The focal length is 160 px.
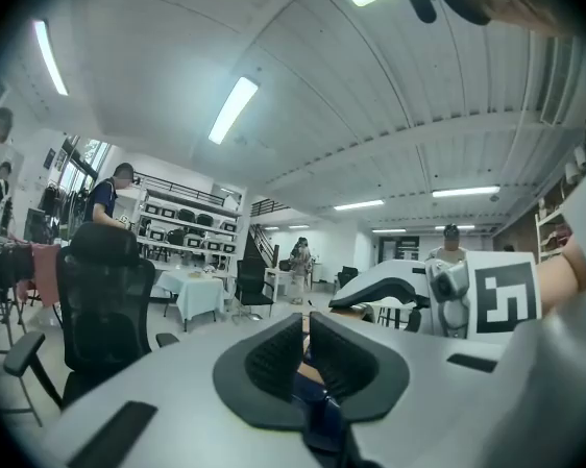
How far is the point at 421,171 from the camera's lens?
2.176 m

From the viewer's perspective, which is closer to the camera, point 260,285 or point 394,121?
point 394,121

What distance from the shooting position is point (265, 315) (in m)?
2.615

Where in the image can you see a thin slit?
[304,331]

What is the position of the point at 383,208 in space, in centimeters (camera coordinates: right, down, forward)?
(260.2, -74.4, 410.4)

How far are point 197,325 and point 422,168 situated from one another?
4.249m

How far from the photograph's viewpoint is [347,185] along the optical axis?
330.1 centimetres

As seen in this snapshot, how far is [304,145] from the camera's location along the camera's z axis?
7.652 ft

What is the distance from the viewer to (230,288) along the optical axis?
10.493 feet

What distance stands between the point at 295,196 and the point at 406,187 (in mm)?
2851

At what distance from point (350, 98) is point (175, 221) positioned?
10.050 ft

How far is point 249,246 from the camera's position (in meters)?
6.273

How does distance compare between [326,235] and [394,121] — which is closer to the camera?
[394,121]

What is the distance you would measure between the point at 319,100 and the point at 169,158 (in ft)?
9.658

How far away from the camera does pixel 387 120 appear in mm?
1497

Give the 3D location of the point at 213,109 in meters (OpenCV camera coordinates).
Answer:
(-1.069, -1.625, 1.654)

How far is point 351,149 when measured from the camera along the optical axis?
2.142 metres

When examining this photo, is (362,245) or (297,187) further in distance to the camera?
(362,245)
